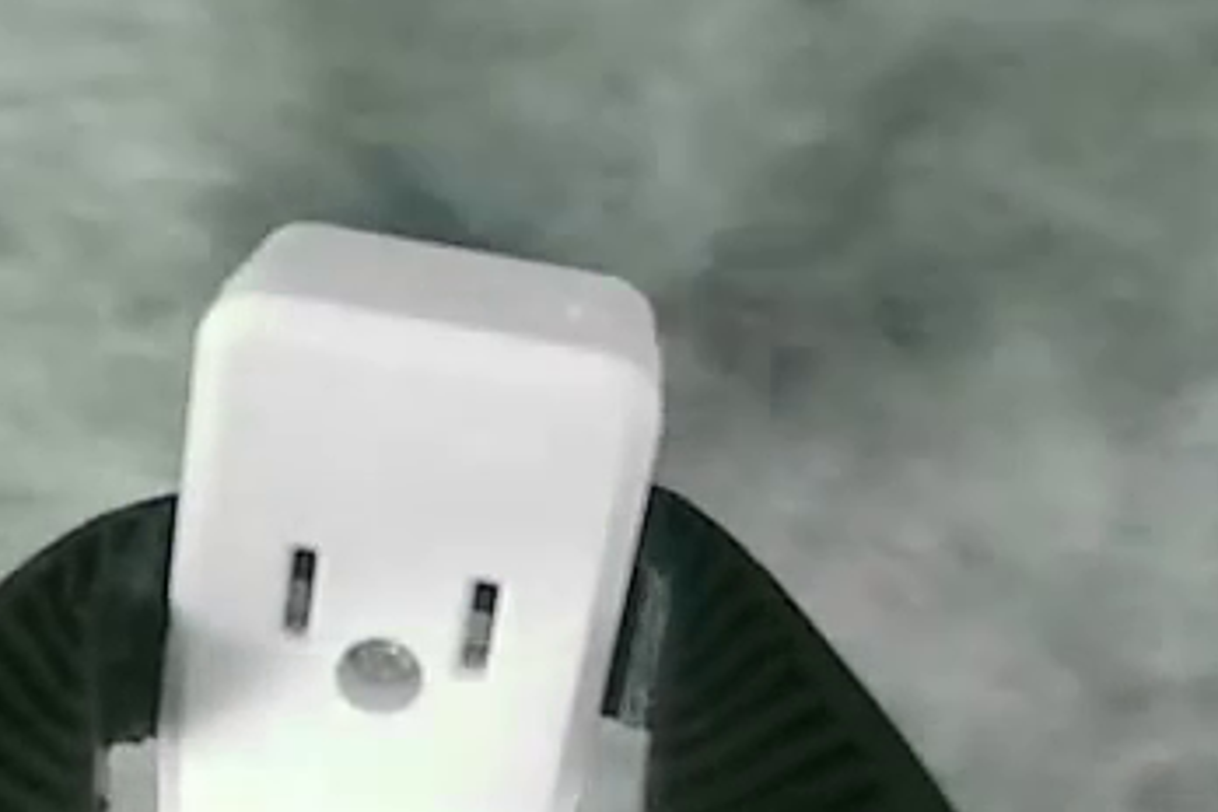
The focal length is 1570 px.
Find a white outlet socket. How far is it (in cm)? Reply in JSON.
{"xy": [407, 624], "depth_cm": 10.9}
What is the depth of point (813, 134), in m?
0.12
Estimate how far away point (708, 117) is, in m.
0.12
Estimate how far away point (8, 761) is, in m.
0.09
